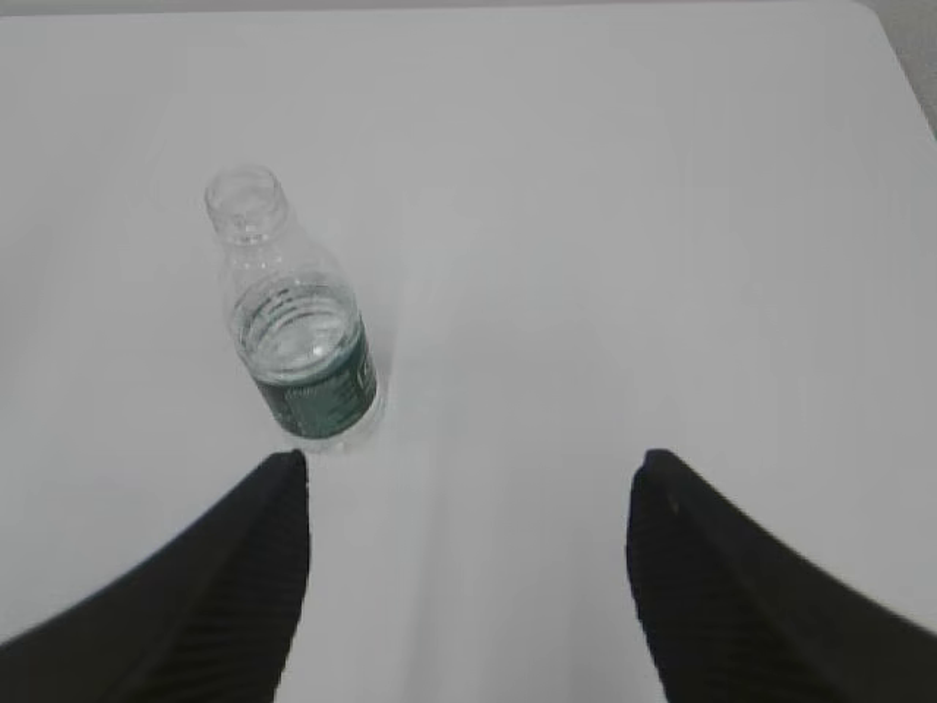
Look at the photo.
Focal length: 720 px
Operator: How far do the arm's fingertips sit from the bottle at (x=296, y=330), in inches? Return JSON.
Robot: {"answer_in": 8.5}
